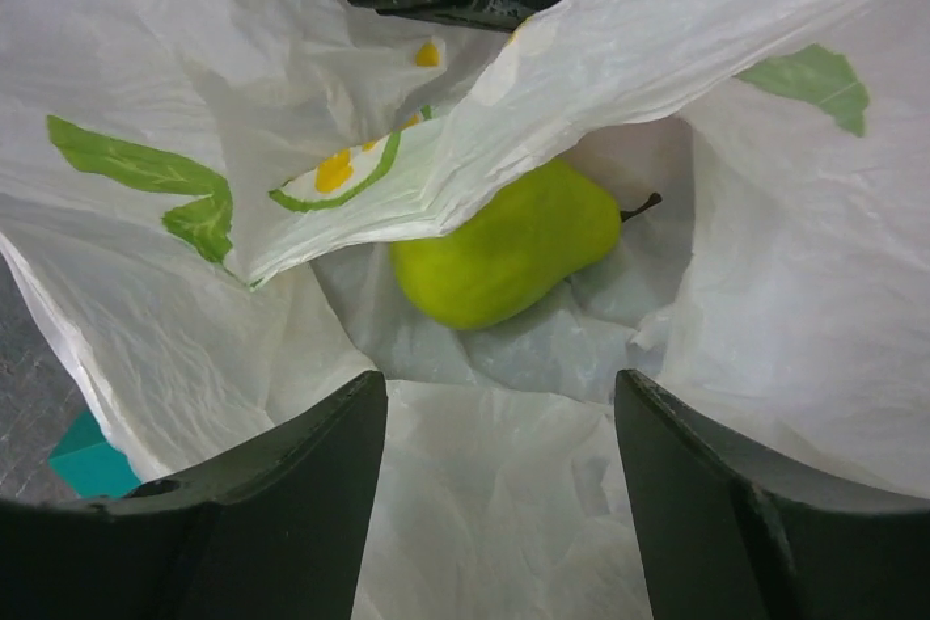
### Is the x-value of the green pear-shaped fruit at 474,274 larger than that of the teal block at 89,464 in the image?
Yes.

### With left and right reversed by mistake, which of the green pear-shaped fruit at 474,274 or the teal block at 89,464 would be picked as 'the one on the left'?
The green pear-shaped fruit.

